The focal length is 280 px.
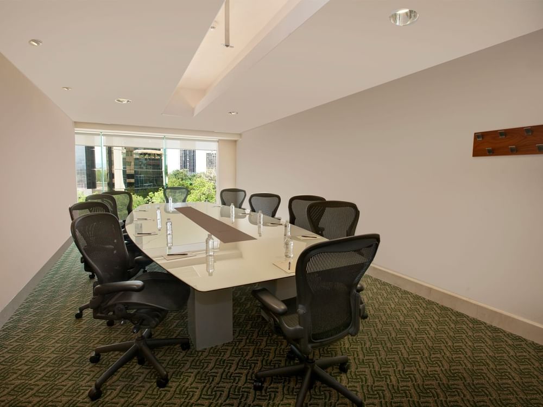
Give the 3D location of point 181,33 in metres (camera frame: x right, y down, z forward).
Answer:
(-0.75, -1.43, 2.32)

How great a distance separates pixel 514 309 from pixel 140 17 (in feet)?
13.8

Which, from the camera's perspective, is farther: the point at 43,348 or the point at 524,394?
the point at 43,348

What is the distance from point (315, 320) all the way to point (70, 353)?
6.87ft

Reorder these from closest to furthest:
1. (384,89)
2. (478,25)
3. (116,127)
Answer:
(478,25), (384,89), (116,127)

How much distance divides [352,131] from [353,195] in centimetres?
105

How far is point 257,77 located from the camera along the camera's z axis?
3.36 metres

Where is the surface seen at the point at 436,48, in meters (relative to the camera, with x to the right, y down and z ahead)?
(1.48, -1.39, 2.49)

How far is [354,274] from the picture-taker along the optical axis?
172cm

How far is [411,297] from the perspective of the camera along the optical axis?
3.46 m

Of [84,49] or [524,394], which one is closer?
[524,394]

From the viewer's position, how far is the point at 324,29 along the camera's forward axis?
86.7 inches

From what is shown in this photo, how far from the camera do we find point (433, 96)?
131 inches

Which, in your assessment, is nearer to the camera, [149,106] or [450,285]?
[450,285]

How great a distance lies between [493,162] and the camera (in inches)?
110

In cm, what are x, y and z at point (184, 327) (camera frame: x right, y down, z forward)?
(-85, 122, 272)

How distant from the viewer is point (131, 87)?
3.77 meters

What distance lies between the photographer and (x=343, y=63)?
9.44 ft

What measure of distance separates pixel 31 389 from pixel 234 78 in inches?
139

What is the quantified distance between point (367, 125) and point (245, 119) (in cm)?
286

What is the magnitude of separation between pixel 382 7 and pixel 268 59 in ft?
4.01

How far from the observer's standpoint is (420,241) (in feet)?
11.6

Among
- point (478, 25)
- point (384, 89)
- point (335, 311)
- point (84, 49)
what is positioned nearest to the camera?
point (335, 311)
